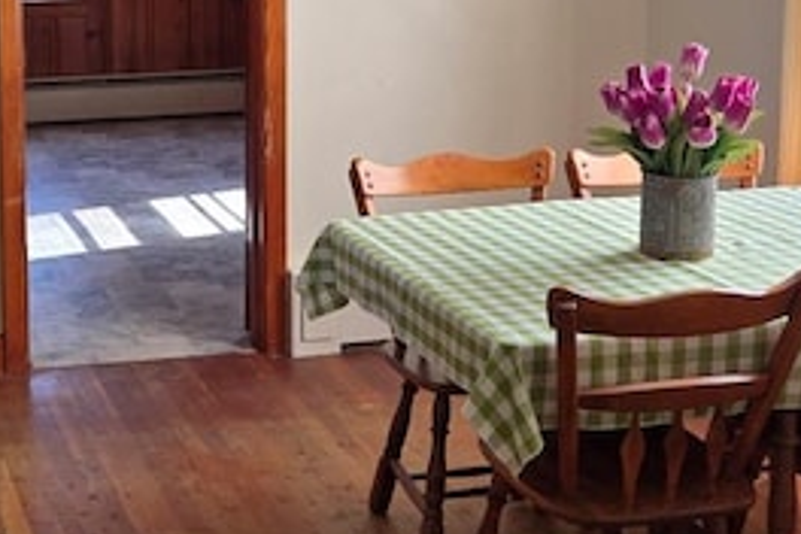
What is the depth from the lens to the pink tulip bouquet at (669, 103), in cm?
345.9
